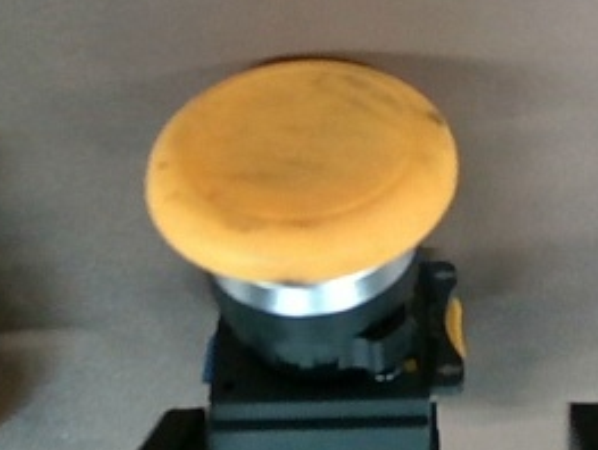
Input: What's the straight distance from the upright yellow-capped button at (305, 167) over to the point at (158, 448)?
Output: My estimate is 65 mm.
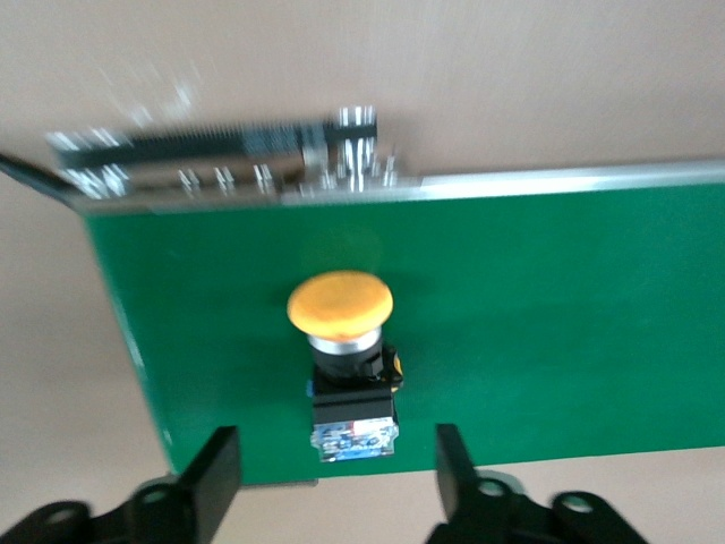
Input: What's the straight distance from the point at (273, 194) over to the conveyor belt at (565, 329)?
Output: My estimate is 140 mm.
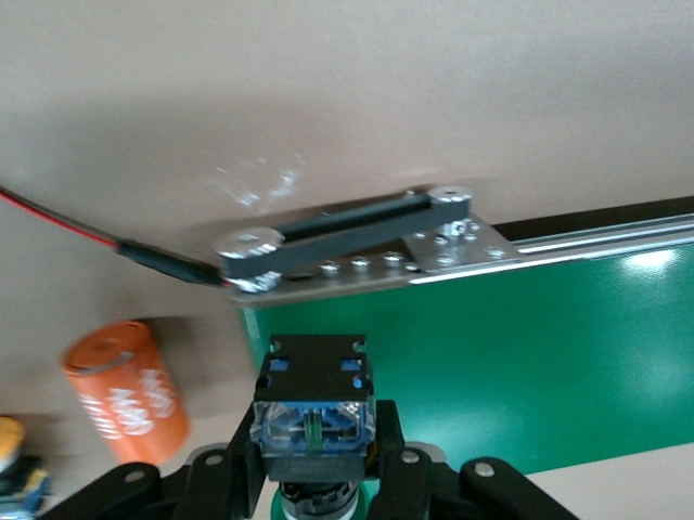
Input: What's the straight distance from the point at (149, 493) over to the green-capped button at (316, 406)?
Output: My estimate is 46 mm.
